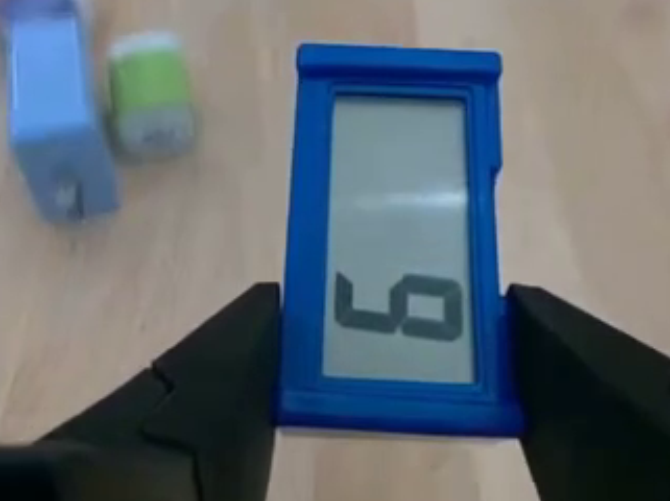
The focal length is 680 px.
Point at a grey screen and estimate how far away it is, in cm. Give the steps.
Position in the image: (397, 232)
Edges: (398, 99), (398, 378)
Apparent size = 378 - 99 = 279 px
True size ~ 4.6 cm
Depth = focal length * true size / apparent size = 680 * 4.6 / 279 = 11.2 cm
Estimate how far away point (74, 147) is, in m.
0.22
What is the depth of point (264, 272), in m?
0.24
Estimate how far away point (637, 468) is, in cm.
6.6
